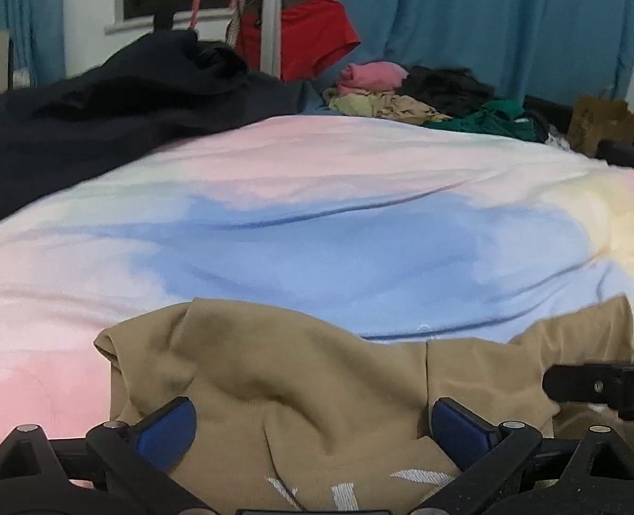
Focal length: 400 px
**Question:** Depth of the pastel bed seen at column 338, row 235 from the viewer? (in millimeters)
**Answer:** about 336 millimeters

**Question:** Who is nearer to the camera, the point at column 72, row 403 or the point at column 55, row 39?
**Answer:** the point at column 72, row 403

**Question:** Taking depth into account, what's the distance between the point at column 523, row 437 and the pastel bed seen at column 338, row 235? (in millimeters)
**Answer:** about 264 millimeters

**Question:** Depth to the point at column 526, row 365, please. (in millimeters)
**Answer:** about 180 millimeters

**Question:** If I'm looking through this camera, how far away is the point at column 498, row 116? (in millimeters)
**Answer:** about 1279 millimeters

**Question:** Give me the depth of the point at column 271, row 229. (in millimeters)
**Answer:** about 338 millimeters

